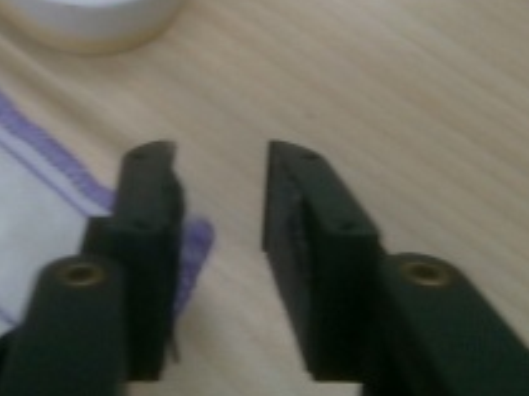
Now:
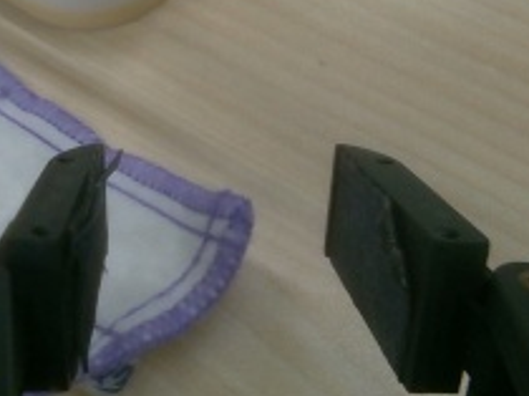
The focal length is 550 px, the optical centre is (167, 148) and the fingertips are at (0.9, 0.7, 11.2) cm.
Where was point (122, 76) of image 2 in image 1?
[113, 108]
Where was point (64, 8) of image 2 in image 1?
[63, 33]
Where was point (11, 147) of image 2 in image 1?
out of view
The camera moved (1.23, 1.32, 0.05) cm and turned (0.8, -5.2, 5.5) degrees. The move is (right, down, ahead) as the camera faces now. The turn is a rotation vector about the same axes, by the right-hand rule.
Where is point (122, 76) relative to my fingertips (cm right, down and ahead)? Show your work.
Match in image 1: (113, 108)
Lens distortion: small
With the camera's turn undone = (113, 108) rotated by (-0.8, 5.2, -5.5) degrees = (160, 119)
Shift in y = 119 − 76 = 43 px
Pixels from centre = 119 − 148 = -29 px
Depth = (focal length × move down − pixels from centre × move ahead) ÷ shift = (550 × 1.32 − (-29) × 0.05) ÷ 43 = (726 − (-1.45)) ÷ 43 = 727.45 ÷ 43 = 16.9 cm
Right of the camera = (x − centre x) × depth ÷ focal length = (122 − 167) × 16.9 ÷ 550 = -1.4 cm
Down from the camera = (y − centre y) × depth ÷ focal length = (76 − 148) × 16.9 ÷ 550 = -2.2 cm
From the fingertips = (right, down, depth) − fingertips = (-1.4, -2.2, 16.9) − (0.9, 0.7, 11.2) = (-2.3, -2.9, 5.7) cm
Would the fingertips close on that exact spot? no
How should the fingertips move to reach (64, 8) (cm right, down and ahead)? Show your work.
Match in image 1: (63, 33)
Lens distortion: small
With the camera's turn undone = (63, 33) rotated by (-0.8, 5.2, -5.5) degrees = (104, 50)
Shift in y = 50 − 8 = 42 px
Pixels from centre = 50 − 148 = -98 px
Depth = (focal length × move down − pixels from centre × move ahead) ÷ shift = (550 × 1.32 − (-98) × 0.05) ÷ 42 = (726 − (-4.9)) ÷ 42 = 730.9 ÷ 42 = 17.4 cm
Right of the camera = (x − centre x) × depth ÷ focal length = (64 − 167) × 17.4 ÷ 550 = -3.3 cm
Down from the camera = (y − centre y) × depth ÷ focal length = (8 − 148) × 17.4 ÷ 550 = -4.4 cm
From the fingertips = (right, down, depth) − fingertips = (-3.3, -4.4, 17.4) − (0.9, 0.7, 11.2) = (-4.2, -5.1, 6.2) cm
Would the fingertips close on that exact spot? no
